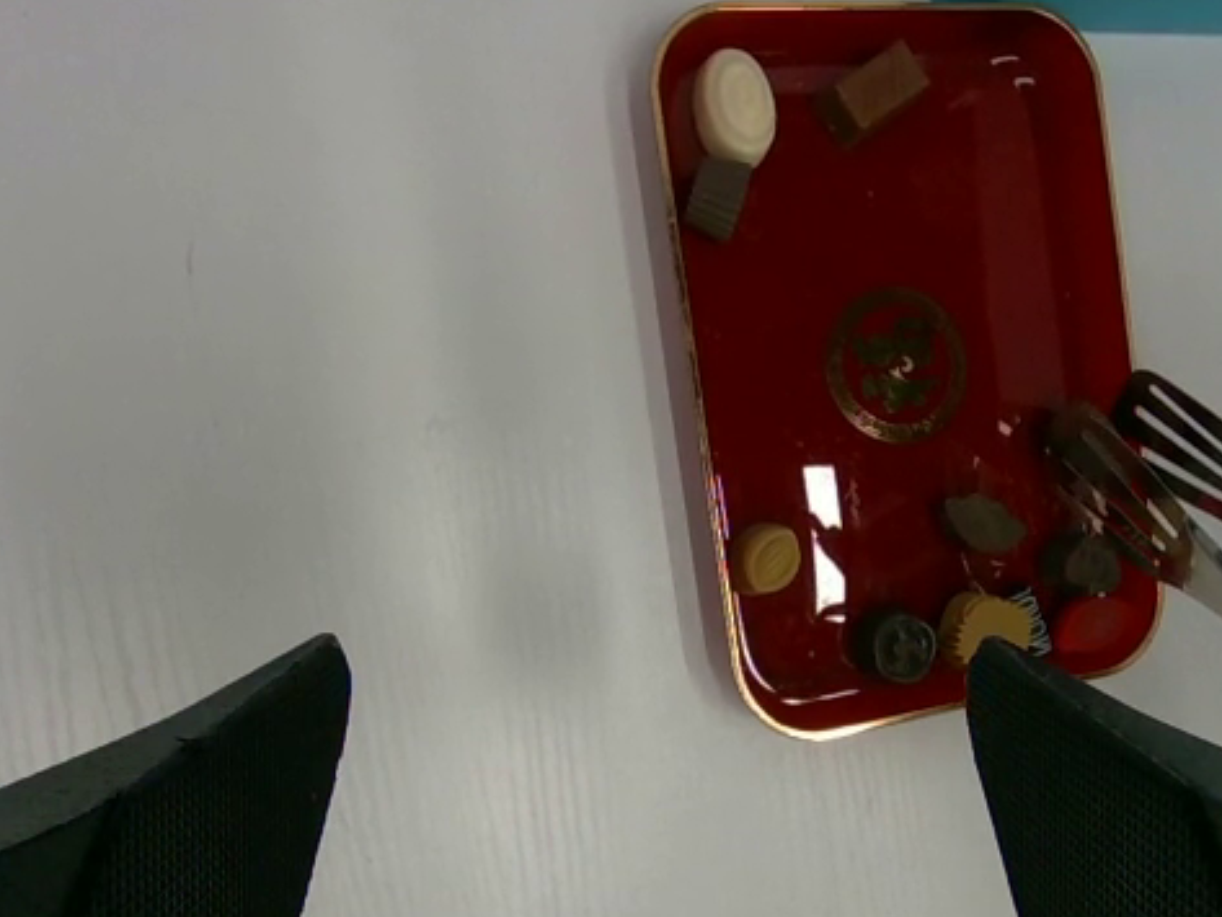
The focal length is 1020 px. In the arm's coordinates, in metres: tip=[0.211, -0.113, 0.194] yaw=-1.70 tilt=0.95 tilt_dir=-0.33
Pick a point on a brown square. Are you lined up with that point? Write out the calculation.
Brown square: pixel (879, 91)
Going straight down, the gripper lands at: (514, 627)
Error right in the image ~ 0.118 m
Error up in the image ~ 0.179 m
Image right, in the arm's axes = (cos(yaw), sin(yaw)) = (cos(-1.70), sin(-1.70)) = (-0.129, -0.992)
Image up, in the arm's axes = (-sin(yaw), cos(yaw)) = (0.992, -0.129)
Move = error right * image right + error up * image up = 0.118 * (-0.129, -0.992) + 0.179 * (0.992, -0.129) = (0.162, -0.140) m
New position = tip + move = (0.211, -0.113) + (0.162, -0.140) = (0.373, -0.253) m
Length of the move = sqrt(0.162**2 + (-0.140)**2) = 0.214 m
Lined up (within 0.02 m)? 0.214 >= 0.02, so no
